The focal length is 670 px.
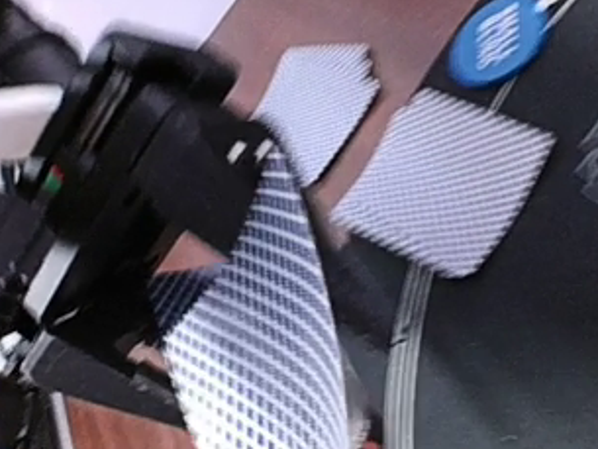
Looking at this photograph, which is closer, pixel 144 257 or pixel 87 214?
pixel 87 214

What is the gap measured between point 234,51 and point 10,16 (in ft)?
1.06

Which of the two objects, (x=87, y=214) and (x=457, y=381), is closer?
(x=87, y=214)

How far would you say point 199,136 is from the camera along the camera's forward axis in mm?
149

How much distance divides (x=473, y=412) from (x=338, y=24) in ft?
0.87

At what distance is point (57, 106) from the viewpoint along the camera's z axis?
156mm

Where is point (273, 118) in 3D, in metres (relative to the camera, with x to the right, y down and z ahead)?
(-0.016, -0.064, 0.400)

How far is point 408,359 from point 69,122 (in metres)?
0.16

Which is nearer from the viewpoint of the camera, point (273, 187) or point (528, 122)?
point (273, 187)

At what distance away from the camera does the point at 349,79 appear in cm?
35.7

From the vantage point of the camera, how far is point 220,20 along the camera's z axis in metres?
0.55

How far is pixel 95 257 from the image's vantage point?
17.1 cm

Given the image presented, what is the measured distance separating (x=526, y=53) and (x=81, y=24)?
0.44 meters

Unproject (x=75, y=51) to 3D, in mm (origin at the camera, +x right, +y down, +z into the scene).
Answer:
(-69, -51, 191)

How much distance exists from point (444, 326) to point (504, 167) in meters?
0.07

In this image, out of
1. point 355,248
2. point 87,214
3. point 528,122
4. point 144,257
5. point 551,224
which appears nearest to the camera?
point 87,214

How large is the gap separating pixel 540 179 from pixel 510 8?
9.2 centimetres

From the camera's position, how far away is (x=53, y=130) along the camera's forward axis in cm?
15.6

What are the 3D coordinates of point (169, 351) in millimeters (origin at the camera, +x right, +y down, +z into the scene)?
(-34, 33, 170)

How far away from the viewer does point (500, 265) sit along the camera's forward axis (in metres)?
0.24

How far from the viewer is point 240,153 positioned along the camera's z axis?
0.17 metres

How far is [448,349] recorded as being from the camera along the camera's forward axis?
23.7 centimetres

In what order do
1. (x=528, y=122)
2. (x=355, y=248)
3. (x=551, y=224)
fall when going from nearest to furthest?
(x=551, y=224), (x=528, y=122), (x=355, y=248)
